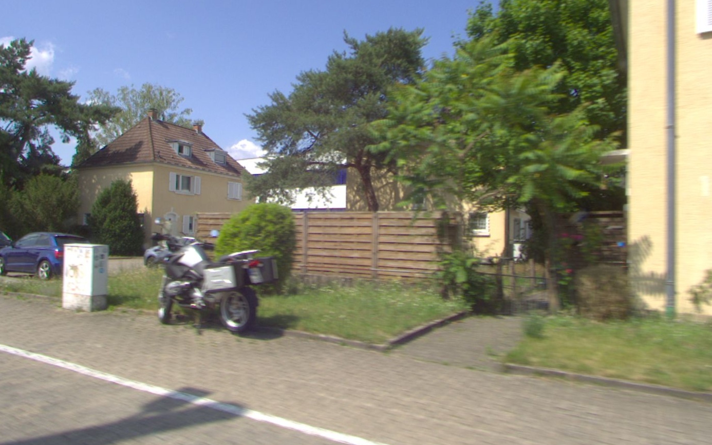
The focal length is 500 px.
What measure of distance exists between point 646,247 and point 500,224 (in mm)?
15905

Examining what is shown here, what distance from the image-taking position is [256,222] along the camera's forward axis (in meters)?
9.39

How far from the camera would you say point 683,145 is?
8.47 meters

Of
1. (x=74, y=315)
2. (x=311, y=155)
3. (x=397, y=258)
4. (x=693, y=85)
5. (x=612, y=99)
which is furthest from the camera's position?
(x=311, y=155)

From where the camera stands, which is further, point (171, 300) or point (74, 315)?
point (74, 315)

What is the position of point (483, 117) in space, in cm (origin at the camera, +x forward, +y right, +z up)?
(841, 203, 164)

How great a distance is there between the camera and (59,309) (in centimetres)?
837

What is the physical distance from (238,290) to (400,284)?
15.3 ft

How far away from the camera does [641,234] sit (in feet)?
28.5

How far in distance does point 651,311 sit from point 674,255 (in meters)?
0.93

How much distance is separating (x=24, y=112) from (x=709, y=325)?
38.4 m

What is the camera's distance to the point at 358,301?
9.00 meters

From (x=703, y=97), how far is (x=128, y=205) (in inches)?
1222

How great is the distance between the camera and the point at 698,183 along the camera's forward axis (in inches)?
329

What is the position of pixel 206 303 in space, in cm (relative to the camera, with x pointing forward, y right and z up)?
(667, -203, -106)

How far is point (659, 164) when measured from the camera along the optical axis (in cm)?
862

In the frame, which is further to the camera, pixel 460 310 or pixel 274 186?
pixel 274 186

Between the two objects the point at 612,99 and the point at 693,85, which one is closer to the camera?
the point at 693,85

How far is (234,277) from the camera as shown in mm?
6210

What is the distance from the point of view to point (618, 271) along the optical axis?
8144 millimetres

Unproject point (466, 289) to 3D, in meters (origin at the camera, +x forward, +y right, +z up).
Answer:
(9.08, 1.89, -1.11)

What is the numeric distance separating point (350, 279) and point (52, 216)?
25.3 metres

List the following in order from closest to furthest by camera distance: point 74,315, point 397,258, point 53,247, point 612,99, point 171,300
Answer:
point 171,300 < point 74,315 < point 397,258 < point 53,247 < point 612,99
